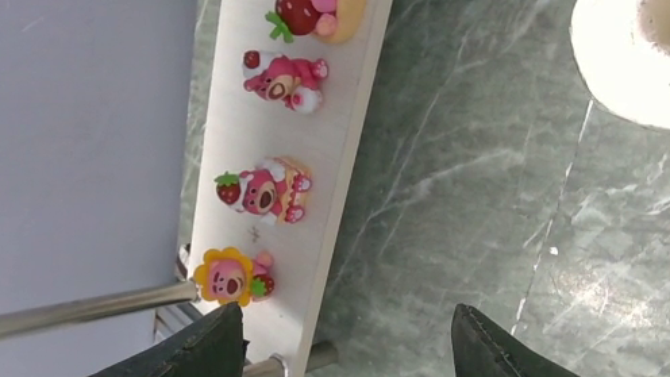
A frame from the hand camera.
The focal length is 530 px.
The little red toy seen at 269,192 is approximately 4.8 cm in width.
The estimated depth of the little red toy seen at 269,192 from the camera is 42.0 cm.
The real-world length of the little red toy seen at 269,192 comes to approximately 7.4 cm.
